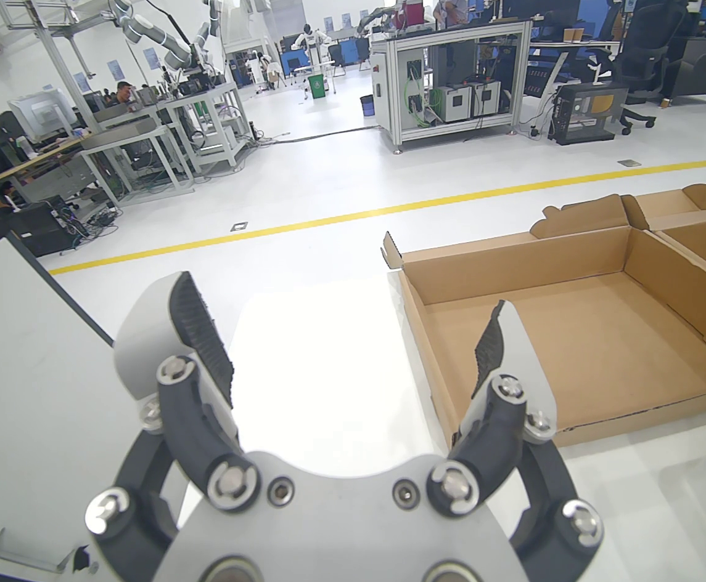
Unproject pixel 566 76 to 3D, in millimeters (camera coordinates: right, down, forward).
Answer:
(2142, -2148, 2806)

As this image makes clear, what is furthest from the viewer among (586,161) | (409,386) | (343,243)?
(586,161)

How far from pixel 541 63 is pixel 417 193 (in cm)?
196.1

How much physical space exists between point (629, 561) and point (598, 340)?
0.211 metres

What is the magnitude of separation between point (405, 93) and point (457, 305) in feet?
9.474

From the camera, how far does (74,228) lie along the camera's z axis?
8.222 feet

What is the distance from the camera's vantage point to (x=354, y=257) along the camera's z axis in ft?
5.648

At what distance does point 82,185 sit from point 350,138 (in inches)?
119.06

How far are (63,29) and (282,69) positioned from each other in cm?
400.3

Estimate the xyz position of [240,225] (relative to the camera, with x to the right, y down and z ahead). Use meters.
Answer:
(-0.878, -0.514, 2.248)

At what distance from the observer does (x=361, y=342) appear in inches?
15.28

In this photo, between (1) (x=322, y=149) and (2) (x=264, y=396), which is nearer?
(2) (x=264, y=396)

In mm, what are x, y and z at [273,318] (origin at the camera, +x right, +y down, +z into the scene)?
(-119, 41, 440)

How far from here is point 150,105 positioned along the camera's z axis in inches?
114.71

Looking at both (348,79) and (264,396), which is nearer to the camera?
(264,396)

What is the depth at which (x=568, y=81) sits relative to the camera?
2.772 meters

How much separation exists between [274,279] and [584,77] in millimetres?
3470

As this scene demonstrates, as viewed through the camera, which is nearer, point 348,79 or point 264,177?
point 264,177

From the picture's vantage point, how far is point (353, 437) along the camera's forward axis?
299 millimetres

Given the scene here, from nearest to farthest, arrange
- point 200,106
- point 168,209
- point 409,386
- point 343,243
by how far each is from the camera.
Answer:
point 409,386, point 343,243, point 168,209, point 200,106

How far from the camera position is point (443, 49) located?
2.601m

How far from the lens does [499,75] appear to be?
2792mm

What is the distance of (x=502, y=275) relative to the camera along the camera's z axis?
40.4 centimetres
